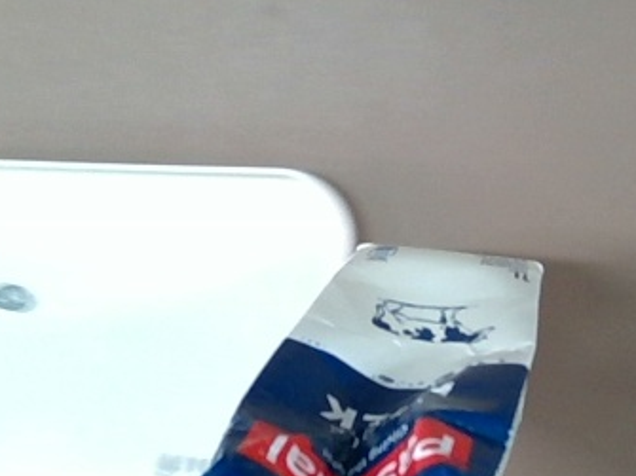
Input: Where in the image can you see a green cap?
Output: This photo doesn't show any green cap.
